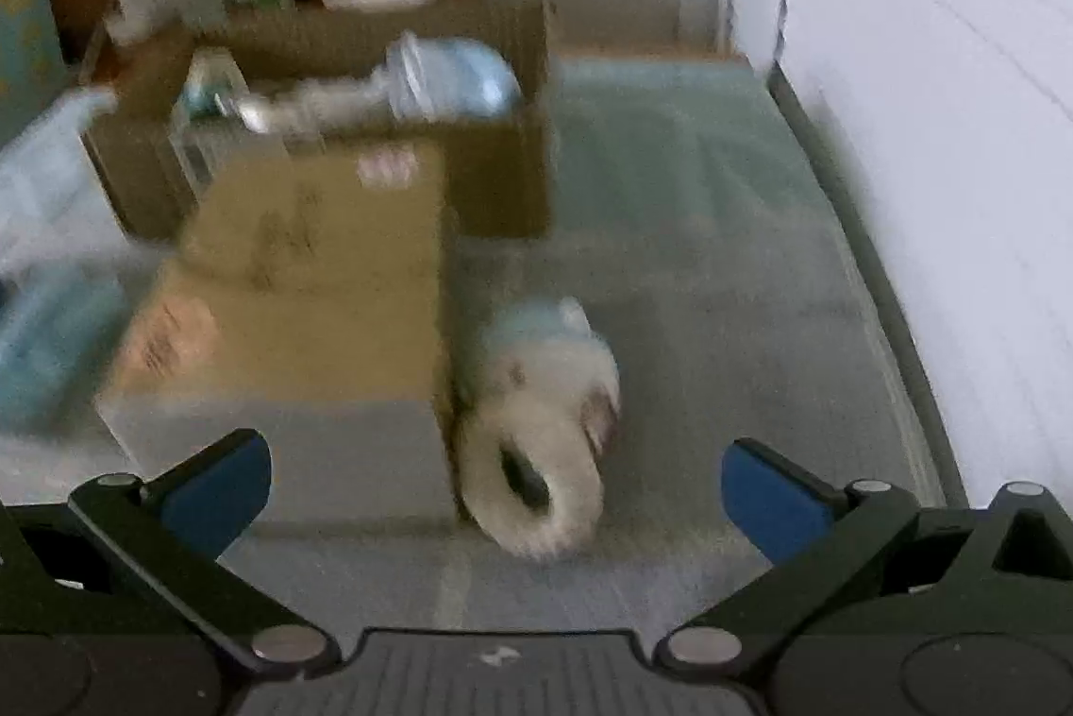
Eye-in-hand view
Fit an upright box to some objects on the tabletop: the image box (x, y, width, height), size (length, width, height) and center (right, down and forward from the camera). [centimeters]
1. white plush toy: [457, 298, 163, 262], [6.3, 4.1, 4.1], [0.1, 2.2, 20.4] cm

